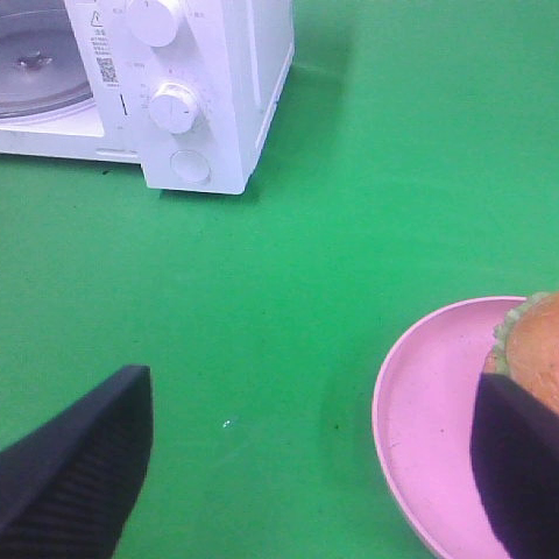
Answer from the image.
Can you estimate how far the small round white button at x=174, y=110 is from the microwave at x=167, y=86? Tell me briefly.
1.8 centimetres or so.
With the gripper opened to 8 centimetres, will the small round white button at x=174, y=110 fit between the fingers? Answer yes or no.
Yes.
